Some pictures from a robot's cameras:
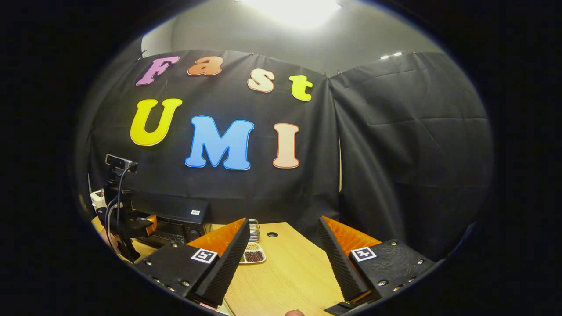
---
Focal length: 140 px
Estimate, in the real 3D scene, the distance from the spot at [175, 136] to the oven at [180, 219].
0.455 metres
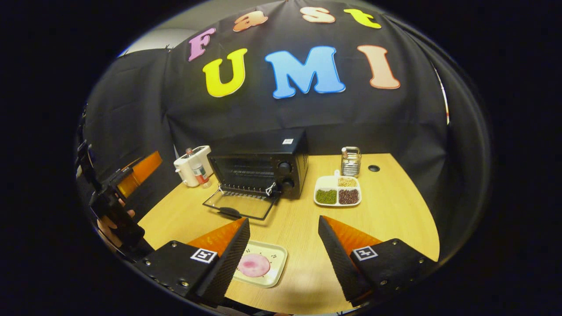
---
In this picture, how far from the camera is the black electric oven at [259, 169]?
0.574 metres
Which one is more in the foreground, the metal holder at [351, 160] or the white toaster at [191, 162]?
the metal holder
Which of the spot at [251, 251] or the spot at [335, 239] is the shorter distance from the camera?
the spot at [335, 239]
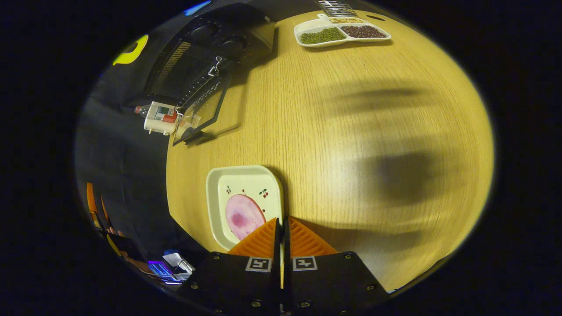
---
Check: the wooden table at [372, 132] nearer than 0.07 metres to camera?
no
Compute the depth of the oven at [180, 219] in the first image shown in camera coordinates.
0.302 metres
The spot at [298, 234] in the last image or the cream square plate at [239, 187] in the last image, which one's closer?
the spot at [298, 234] in the last image
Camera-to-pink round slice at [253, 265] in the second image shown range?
0.235 metres
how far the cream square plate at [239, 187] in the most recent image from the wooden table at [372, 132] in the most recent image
0.178 metres
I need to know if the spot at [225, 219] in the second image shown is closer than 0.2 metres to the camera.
no
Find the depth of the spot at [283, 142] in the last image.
0.161 metres
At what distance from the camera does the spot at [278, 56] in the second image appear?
0.450 metres
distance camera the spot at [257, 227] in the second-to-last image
0.372 metres
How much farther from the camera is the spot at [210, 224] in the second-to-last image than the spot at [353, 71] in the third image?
0.273 metres
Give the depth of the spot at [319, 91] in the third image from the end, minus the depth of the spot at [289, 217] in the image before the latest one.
0.501 metres
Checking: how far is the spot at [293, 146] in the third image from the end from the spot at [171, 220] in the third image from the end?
0.702 metres
